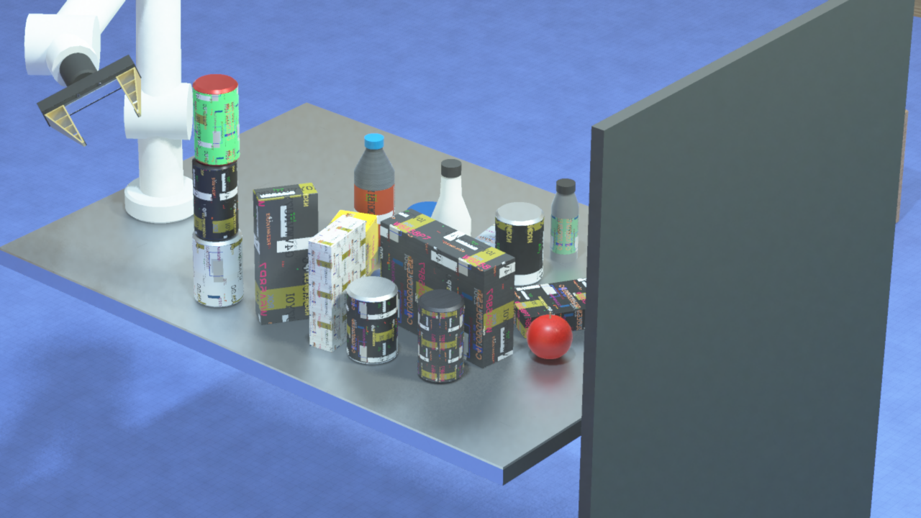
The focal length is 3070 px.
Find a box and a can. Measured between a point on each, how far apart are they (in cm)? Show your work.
Box: at (457, 268), depth ≈ 439.3 cm
Can: at (372, 320), depth ≈ 439.3 cm
Difference in the image plane ≈ 14.2 cm
Depth difference = 439.3 − 439.3 = 0.0 cm
Straight-line distance = √(difference in the image plane² + depth difference²) = √(14.2² + 0.0²) = 14.2 cm
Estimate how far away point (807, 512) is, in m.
4.587
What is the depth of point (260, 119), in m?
6.753
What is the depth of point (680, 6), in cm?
734.5
